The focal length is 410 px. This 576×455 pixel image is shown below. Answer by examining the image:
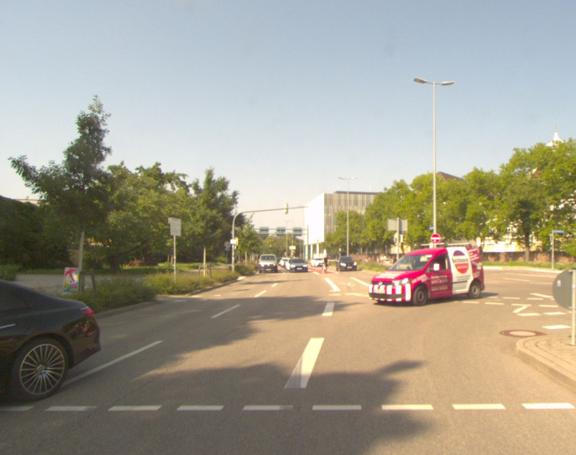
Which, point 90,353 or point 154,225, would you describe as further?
point 154,225

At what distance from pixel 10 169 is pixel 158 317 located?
5187 millimetres

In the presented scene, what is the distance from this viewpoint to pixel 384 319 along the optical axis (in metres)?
10.2

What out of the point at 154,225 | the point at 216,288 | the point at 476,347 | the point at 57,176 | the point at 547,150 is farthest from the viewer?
the point at 547,150

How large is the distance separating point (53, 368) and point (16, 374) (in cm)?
43

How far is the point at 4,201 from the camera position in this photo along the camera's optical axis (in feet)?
112

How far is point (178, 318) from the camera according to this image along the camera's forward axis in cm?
1180

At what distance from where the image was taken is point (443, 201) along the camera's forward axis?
249 ft

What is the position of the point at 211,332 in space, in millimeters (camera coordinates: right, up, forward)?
(-1676, -2422, 9553)

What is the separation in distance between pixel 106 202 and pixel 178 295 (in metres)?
6.59

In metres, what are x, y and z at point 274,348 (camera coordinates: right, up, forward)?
(-0.19, -2.24, 7.50)

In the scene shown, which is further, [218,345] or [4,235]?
[4,235]

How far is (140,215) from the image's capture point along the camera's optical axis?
31.2 metres

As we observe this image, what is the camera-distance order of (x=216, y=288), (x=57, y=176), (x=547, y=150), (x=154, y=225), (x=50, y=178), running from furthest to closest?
(x=547, y=150)
(x=154, y=225)
(x=216, y=288)
(x=57, y=176)
(x=50, y=178)

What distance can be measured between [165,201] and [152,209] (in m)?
2.48

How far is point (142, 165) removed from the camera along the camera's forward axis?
45856 millimetres

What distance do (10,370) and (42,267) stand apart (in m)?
36.8

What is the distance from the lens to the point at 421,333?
8.33 m

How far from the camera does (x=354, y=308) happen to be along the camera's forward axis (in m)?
12.7

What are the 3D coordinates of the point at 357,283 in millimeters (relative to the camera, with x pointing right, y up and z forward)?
(4311, -3345, 24007)

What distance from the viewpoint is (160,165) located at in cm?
4606

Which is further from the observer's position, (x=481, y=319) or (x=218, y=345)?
(x=481, y=319)

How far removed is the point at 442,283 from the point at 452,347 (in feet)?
18.4
